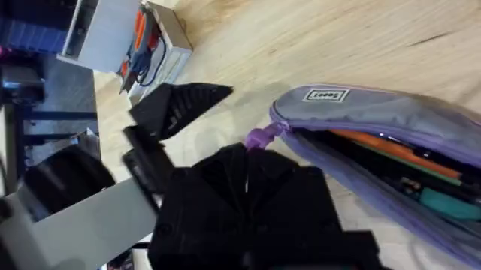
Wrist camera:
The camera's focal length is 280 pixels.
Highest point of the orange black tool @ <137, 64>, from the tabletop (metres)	0.08
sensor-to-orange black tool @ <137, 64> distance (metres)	0.51
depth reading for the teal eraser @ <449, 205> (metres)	0.22
